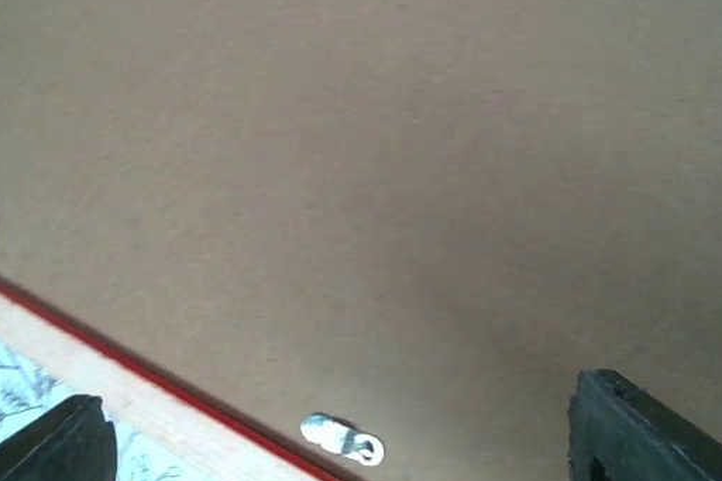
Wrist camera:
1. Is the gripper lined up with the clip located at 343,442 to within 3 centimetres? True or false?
false
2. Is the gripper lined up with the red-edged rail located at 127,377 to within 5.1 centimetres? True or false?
false
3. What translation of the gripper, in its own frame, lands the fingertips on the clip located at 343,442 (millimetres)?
8 millimetres right, 66 millimetres down, 61 millimetres forward
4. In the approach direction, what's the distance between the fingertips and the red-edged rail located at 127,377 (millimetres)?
90 millimetres
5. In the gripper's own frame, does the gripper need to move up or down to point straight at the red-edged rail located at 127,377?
down
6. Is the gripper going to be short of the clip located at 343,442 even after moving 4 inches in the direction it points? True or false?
false
